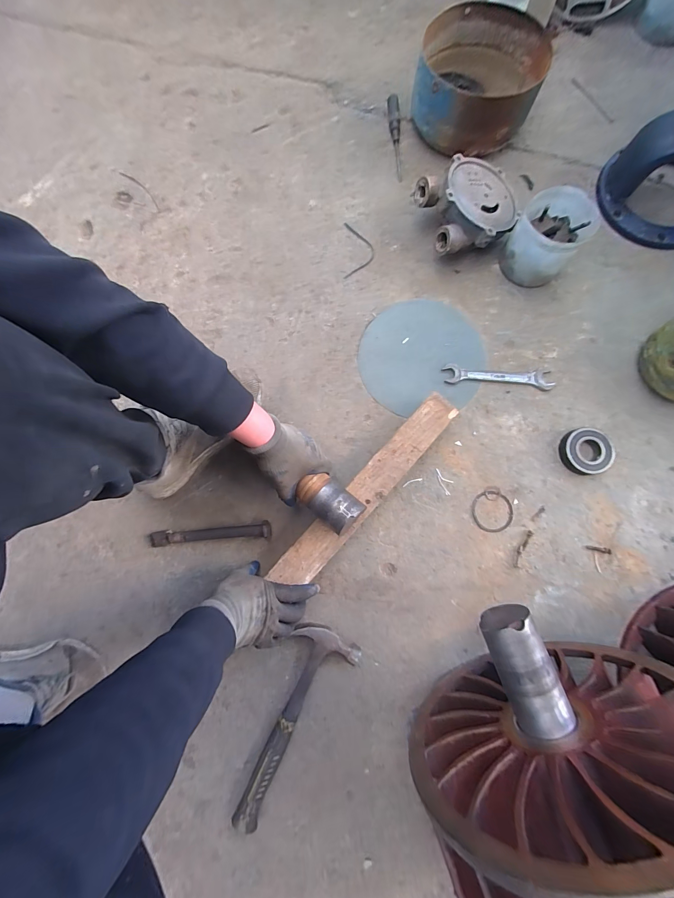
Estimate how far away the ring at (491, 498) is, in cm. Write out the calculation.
Edge pixels: (492, 487), (492, 534)
Actual size parallel to the image plane ≈ 8.7 cm
Size in the image = 534 - 487 = 47 px
Focal length ≈ 320 px
Distance = focal length * actual size / size in the image = 320 * 8.7 / 47 = 59.2 cm
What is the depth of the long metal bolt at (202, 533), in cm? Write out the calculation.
Edge pixels: (147, 539), (271, 529)
Actual size parallel to the image plane ≈ 22.6 cm
Size in the image = sqrt((271 - 147)^2 + (539 - 529)^2) = 124 px
Distance = focal length * actual size / size in the image = 320 * 22.6 / 124 = 58.3 cm
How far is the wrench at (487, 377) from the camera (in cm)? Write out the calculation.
Edge pixels: (442, 373), (554, 382)
Actual size parallel to the image plane ≈ 22.1 cm
Size in the image = sqrt((554 - 442)^2 + (382 - 373)^2) = 112 px
Distance = focal length * actual size / size in the image = 320 * 22.1 / 112 = 63.1 cm
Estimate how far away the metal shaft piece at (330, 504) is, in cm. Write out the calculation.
Edge pixels: (301, 479), (355, 521)
Actual size parallel to the image plane ≈ 11.0 cm
Size in the image = sqrt((355 - 301)^2 + (521 - 479)^2) = 68 px
Distance = focal length * actual size / size in the image = 320 * 11.0 / 68 = 51.8 cm
